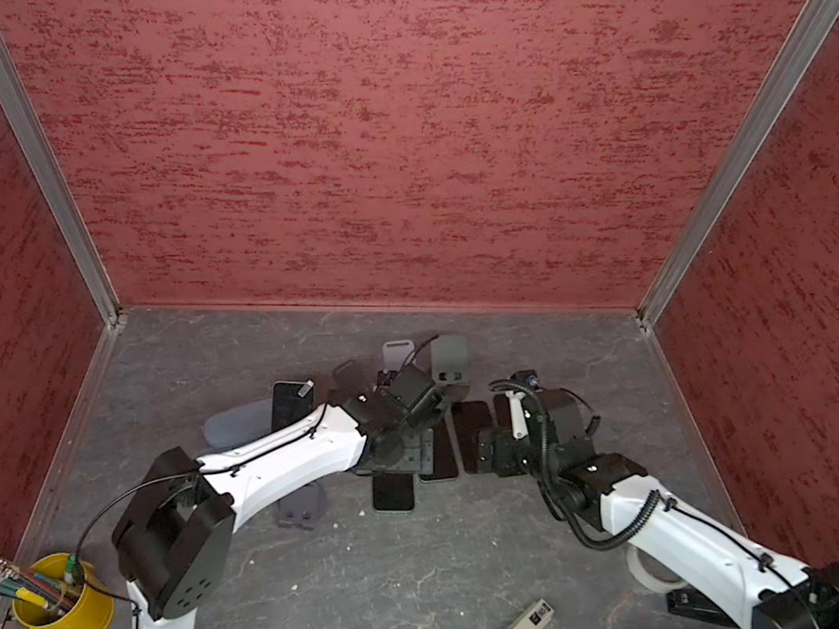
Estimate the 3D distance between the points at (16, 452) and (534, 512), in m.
0.871
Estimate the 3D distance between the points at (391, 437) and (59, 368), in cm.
74.8
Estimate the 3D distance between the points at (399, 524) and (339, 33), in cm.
75.9
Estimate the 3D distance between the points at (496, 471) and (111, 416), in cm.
71.3
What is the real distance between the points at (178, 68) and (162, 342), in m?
0.534
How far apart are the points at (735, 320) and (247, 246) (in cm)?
91.5
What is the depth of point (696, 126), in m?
0.946
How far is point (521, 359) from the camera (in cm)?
115.4
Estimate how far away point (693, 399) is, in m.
1.125
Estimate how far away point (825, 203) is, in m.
0.813
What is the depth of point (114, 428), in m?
1.046
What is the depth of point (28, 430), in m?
0.975
